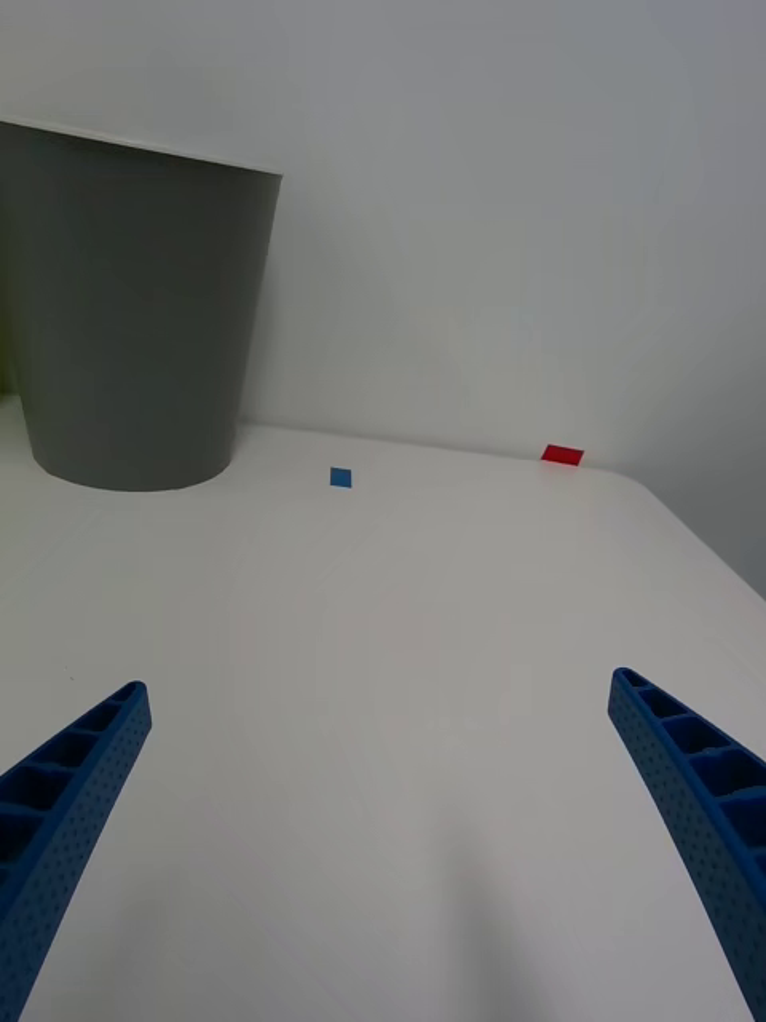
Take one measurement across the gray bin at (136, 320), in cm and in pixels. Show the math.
True size ~ 23.7 cm
Opposite edges: (82, 484), (141, 149)
Size in pixels = sqrt((141 - 82)**2 + (484 - 149)**2) = 340 px
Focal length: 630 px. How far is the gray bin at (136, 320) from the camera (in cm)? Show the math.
Distance from the camera = focal length * true size / size in pixels = 630 * 23.7 / 340 = 43.9 cm
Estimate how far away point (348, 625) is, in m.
0.372
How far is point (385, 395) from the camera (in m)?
0.642
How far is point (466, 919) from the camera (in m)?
0.221
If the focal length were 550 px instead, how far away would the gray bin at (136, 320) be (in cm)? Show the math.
Distance from the camera = focal length * true size / size in pixels = 550 * 23.7 / 340 = 38.3 cm
